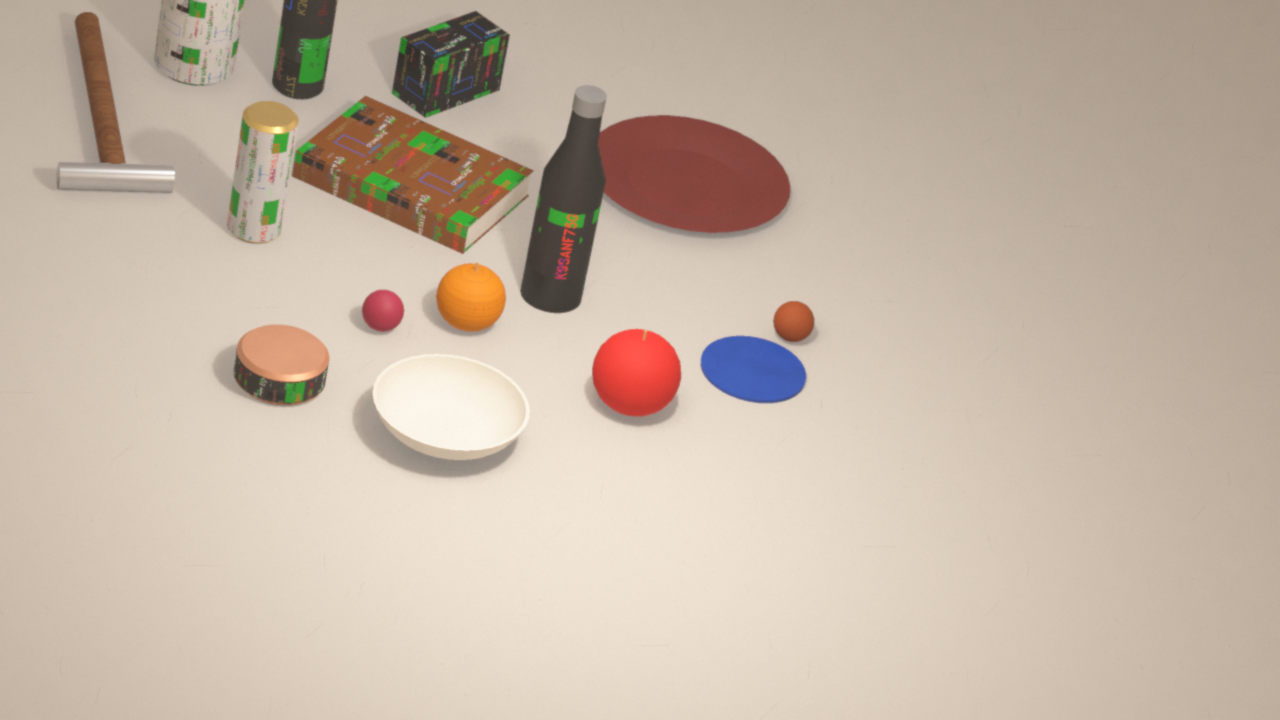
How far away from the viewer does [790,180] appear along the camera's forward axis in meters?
4.335

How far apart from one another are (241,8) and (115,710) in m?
0.988

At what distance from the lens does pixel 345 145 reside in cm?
418.8

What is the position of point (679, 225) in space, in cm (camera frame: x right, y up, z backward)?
(3.9, 13.3, -420.6)

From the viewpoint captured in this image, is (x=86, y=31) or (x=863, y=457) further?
(x=86, y=31)

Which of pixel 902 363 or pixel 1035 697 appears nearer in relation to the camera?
pixel 1035 697

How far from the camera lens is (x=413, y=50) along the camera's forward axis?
4.288 m

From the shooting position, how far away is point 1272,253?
14.380 ft

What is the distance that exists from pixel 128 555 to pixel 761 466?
616 millimetres

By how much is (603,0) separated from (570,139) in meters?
0.605

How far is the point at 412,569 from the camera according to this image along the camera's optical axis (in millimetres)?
3722

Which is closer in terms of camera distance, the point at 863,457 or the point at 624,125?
the point at 863,457

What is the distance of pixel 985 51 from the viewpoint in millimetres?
4611

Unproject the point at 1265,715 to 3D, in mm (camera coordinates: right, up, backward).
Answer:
(552, -314, -3765)

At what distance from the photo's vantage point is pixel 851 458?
3967mm

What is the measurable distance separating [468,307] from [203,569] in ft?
1.458

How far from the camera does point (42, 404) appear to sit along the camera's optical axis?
3.819m

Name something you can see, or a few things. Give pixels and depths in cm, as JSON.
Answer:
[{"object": "hammer", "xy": [106, 130], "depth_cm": 414.6}, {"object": "plate", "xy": [691, 174], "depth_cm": 430.4}]
